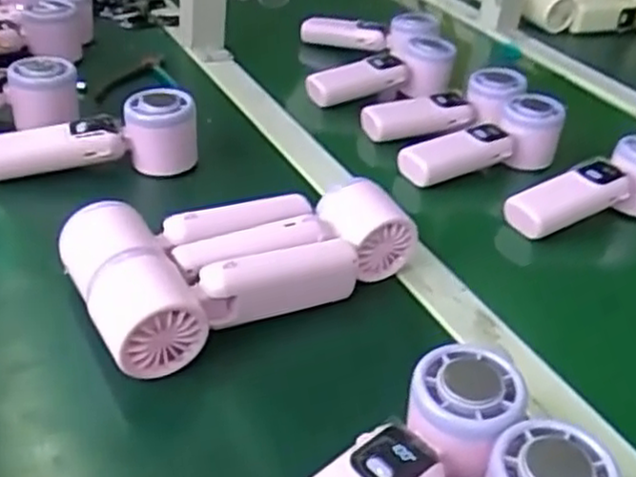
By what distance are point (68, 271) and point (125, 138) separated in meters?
0.144

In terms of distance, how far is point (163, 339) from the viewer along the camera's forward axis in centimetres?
41.5

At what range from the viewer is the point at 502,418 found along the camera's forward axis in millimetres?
357

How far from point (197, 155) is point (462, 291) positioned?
0.250m

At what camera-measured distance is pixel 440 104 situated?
731 mm

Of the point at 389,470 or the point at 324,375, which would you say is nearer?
the point at 389,470

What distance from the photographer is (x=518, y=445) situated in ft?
1.131

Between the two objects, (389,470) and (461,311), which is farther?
(461,311)

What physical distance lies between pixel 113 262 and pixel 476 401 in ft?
0.718

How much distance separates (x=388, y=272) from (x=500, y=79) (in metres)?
0.302

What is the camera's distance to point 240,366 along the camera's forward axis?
1.555ft

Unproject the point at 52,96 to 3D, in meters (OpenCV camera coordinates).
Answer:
(-0.227, -0.121, 0.636)

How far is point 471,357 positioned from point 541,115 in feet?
1.202

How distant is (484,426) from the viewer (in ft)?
1.167

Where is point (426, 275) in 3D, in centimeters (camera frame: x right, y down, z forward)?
(7.6, 2.6, 52.5)

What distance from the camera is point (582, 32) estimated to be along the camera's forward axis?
1.062 meters

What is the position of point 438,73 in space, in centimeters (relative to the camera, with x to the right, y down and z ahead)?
(12.7, -17.4, 79.3)

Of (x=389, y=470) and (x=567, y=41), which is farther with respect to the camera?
(x=567, y=41)

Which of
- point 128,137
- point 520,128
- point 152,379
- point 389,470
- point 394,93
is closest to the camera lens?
point 389,470

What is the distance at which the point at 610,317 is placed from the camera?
691 mm

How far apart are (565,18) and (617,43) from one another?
0.109 meters

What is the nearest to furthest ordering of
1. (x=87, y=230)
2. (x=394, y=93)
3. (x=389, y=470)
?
(x=389, y=470) < (x=87, y=230) < (x=394, y=93)

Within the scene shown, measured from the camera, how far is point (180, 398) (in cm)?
43.8
